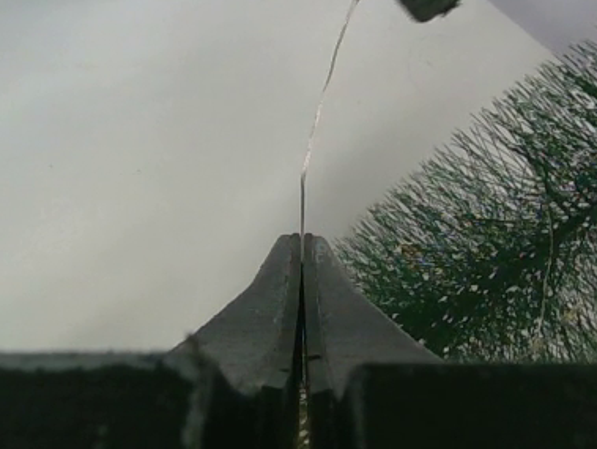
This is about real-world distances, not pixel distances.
Query: If I drew a straight line from the spot at pixel x=504, y=208 to the spot at pixel x=544, y=46, how long would it be?
Result: about 56.8 cm
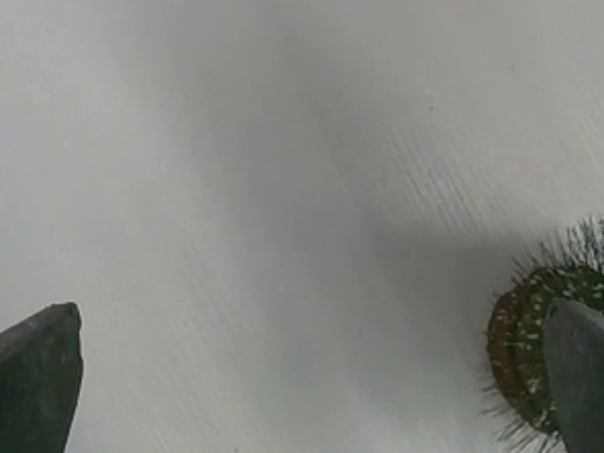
Query: If I drew a straight line from the spot at pixel x=478, y=39 to the spot at pixel x=347, y=186, how long would it be?
Result: about 11.1 cm
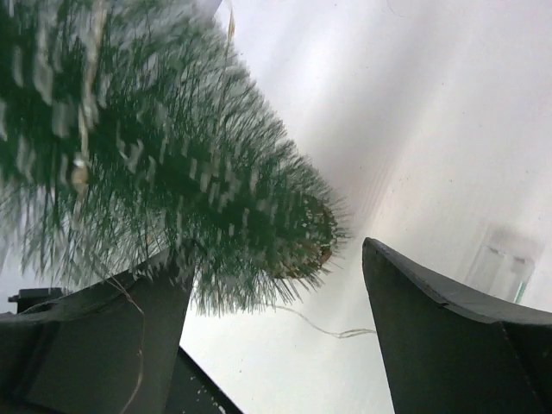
Query: If I drew a straight line from the spot at pixel x=308, y=360 to the spot at pixel x=354, y=292, how long would it be?
Result: about 7.8 cm
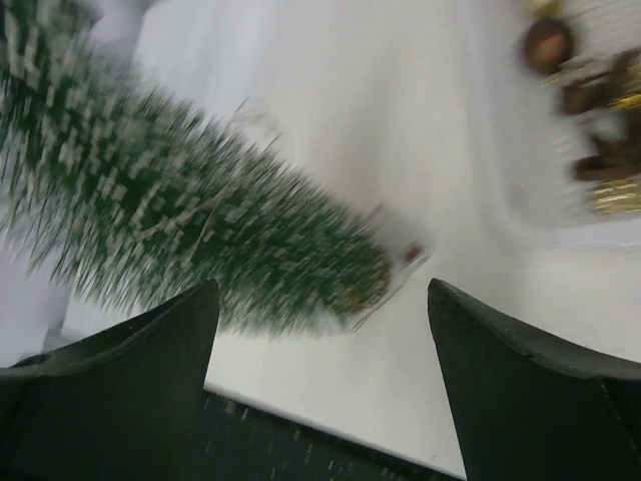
Query: If I drew a straight line from the spot at pixel x=299, y=464 to the spot at pixel x=181, y=433, how long would it be?
Result: about 34.5 cm
